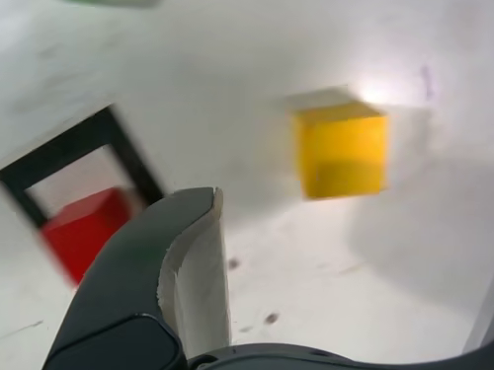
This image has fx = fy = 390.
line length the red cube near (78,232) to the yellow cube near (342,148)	14.8 cm
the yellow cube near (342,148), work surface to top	3.9 cm
